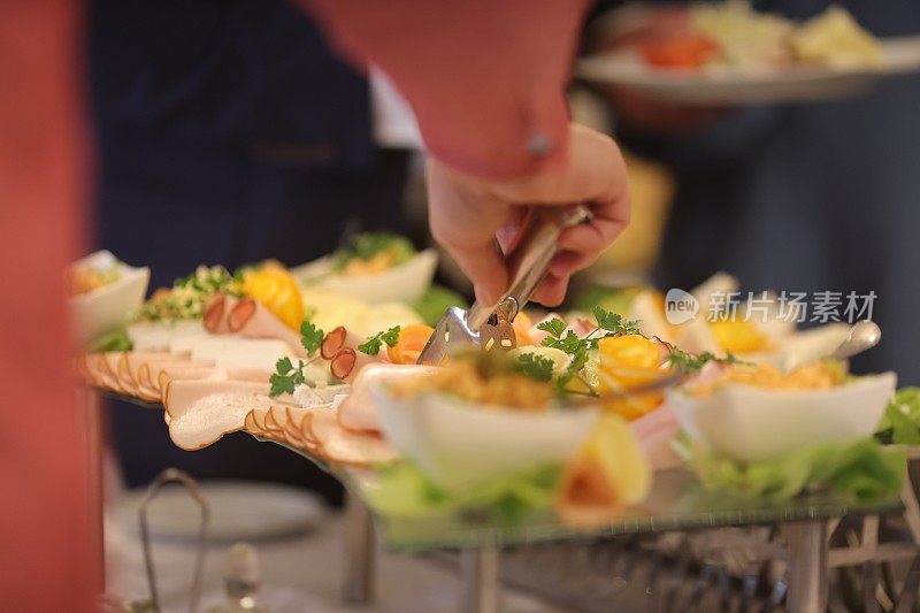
farther from lens, the glass serving tray at (633, 520) or the parsley sprig at (583, 344):
The parsley sprig
the parsley sprig at (583, 344) width across:
50 millimeters
lens-to-silver serving tongs at (516, 294) distance:
1124 millimeters
